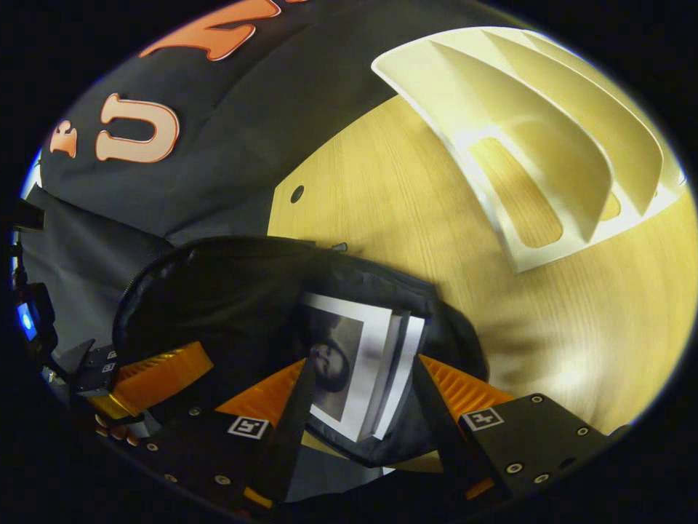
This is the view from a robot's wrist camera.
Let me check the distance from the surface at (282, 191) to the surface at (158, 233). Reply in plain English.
Straight-line distance, the surface at (282, 191) to the surface at (158, 233): 25.5 inches.
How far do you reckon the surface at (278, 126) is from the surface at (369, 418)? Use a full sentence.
Going straight from the surface at (278, 126) to the surface at (369, 418) covers 25.8 inches.
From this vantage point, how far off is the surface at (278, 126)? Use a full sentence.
From where the picture was taken, the surface at (278, 126) is about 18.3 inches away.
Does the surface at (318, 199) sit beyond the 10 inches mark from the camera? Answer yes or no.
yes
